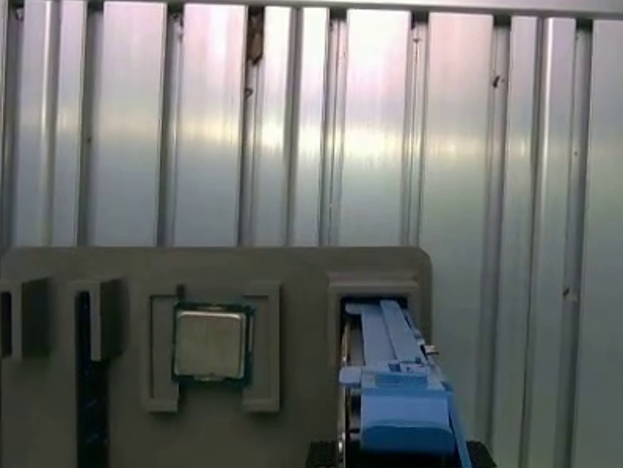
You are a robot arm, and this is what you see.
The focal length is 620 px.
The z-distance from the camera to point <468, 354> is 298 mm.
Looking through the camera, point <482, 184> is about 297 mm away.
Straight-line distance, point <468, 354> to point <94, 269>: 184 mm.
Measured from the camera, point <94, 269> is 304 mm away.
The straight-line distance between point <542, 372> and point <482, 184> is 96 mm.
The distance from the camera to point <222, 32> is 306 mm.
